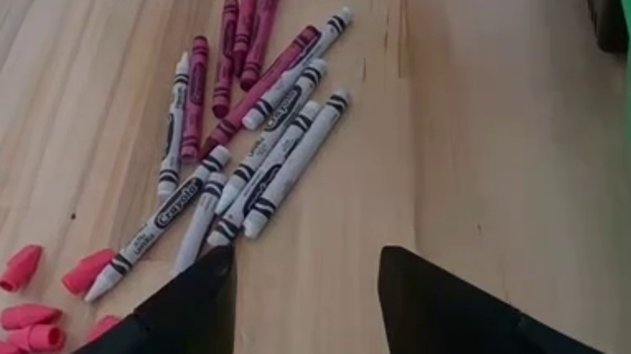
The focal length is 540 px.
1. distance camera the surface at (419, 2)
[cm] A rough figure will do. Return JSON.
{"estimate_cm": 28}
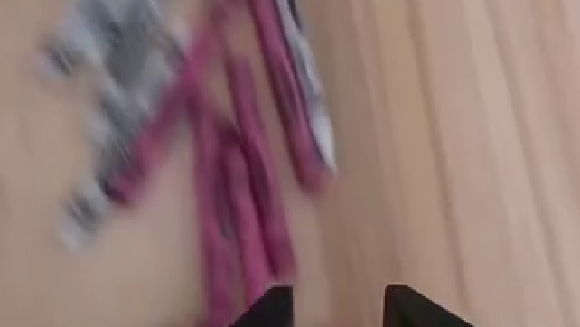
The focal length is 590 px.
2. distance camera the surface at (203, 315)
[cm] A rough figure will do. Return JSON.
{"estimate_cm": 19}
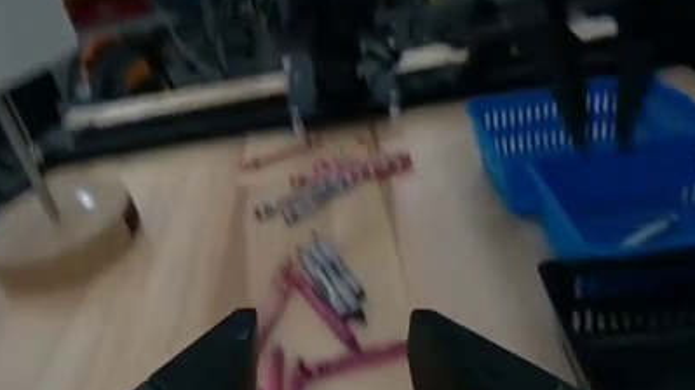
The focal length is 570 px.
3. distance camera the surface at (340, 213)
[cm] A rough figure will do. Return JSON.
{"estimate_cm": 49}
